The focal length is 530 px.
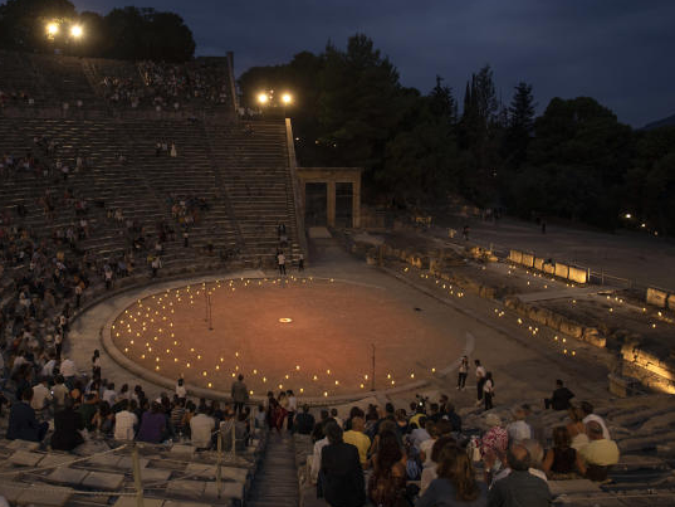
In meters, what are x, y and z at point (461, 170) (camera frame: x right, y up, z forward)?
(10.54, 7.47, 47.73)

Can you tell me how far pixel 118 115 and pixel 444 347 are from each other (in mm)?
27379

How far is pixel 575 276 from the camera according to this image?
26.0 metres

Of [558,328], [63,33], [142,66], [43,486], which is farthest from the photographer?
[63,33]

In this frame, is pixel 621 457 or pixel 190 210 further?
pixel 190 210

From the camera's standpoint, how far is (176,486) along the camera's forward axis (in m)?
6.78

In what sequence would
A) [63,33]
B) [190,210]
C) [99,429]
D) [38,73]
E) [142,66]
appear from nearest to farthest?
1. [99,429]
2. [190,210]
3. [38,73]
4. [142,66]
5. [63,33]

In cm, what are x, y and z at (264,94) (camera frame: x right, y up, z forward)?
(-660, 1423, 4542)

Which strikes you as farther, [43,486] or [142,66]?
[142,66]

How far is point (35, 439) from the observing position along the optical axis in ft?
28.5

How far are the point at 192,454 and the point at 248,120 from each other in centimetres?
3327

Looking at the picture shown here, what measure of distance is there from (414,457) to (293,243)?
2268cm

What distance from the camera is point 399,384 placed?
1542 cm

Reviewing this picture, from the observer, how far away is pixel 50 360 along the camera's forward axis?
13.2 metres

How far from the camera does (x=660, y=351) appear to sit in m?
17.9

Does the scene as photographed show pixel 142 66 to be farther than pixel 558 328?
Yes

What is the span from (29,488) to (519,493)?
4880 mm

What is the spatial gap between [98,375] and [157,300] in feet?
27.9

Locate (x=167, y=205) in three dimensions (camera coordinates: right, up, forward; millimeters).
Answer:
(-9665, 2722, 28592)

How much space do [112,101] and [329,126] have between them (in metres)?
17.5

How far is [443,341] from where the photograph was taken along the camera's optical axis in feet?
61.4

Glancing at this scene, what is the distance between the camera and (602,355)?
58.3 ft

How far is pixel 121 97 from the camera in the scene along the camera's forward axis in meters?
38.2
